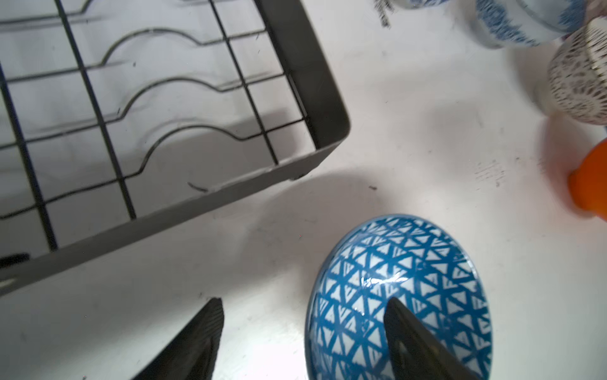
* **the spot at [66, 137] z distance from camera:** 136 millimeters
* **closest between the spot at [513, 308] and the spot at [267, 260]:** The spot at [267, 260]
* **shallower of the spot at [157, 273] and the spot at [510, 78]:** The spot at [157, 273]
* **est. distance the spot at [510, 78] to the spot at [440, 45]:** 106 millimeters
* **the spot at [400, 56] camera depth:** 227 millimeters
* **the spot at [440, 45] z-depth:** 245 millimeters
* **line length the spot at [66, 137] to the spot at [513, 308]:** 390 millimeters
